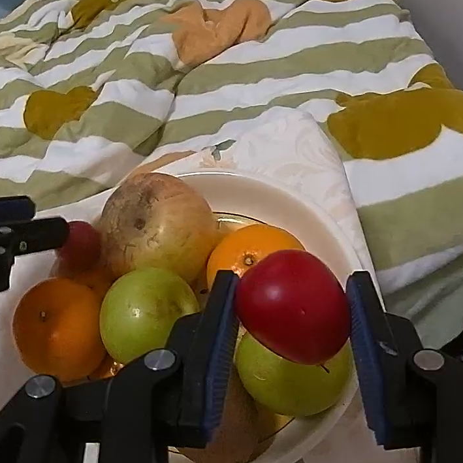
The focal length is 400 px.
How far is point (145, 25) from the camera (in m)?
0.791
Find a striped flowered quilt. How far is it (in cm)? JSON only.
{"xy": [47, 101], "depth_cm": 61.7}
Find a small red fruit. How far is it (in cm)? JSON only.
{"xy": [290, 302], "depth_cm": 10.2}
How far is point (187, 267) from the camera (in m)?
0.209
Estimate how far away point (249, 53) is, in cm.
73.9
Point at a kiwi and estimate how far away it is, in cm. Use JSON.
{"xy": [236, 443], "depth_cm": 16.1}
